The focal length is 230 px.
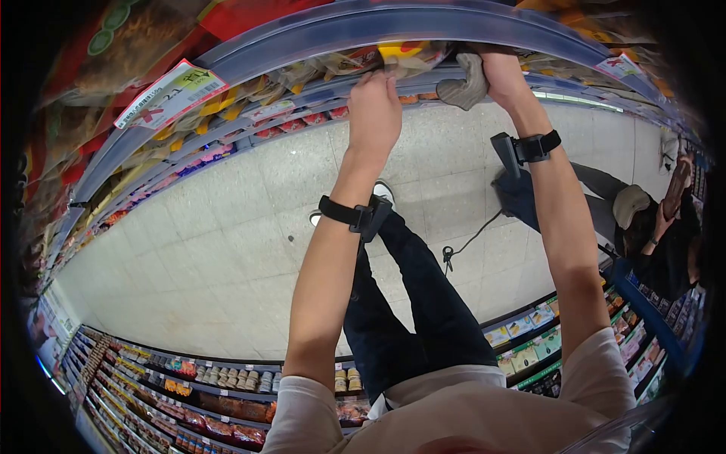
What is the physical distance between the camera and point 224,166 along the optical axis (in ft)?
3.42

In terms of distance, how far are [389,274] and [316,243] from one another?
1131 mm

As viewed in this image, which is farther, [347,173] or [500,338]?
[500,338]

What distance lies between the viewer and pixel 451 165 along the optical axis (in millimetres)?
1146

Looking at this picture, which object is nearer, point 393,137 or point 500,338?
point 393,137

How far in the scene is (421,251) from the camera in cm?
78.1

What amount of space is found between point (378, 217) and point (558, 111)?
57.71 inches

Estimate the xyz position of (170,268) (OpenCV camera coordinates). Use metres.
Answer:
(-1.500, 0.331, 1.269)

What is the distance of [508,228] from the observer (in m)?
1.30

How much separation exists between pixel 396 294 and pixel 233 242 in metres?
1.08

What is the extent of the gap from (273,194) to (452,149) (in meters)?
0.96

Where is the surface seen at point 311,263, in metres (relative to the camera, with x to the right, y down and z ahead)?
(-0.072, 0.049, 0.288)

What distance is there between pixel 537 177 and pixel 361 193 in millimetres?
250

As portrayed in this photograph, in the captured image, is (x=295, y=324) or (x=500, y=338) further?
(x=500, y=338)

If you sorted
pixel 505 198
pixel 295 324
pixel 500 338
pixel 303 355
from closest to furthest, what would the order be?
pixel 303 355
pixel 295 324
pixel 505 198
pixel 500 338

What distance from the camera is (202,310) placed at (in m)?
1.46

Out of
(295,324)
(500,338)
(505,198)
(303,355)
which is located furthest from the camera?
(500,338)

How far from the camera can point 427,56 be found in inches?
8.47

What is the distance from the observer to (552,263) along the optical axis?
0.26 m

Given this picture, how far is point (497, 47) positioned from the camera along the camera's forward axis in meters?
0.19

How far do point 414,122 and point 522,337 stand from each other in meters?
1.87

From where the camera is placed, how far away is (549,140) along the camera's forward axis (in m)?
0.22

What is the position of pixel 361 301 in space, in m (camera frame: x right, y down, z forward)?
(-0.016, 0.224, 0.655)
